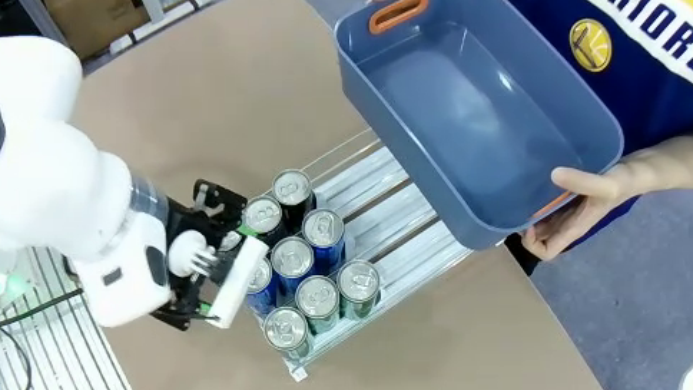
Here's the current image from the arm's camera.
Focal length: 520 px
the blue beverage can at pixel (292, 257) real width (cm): 4.8
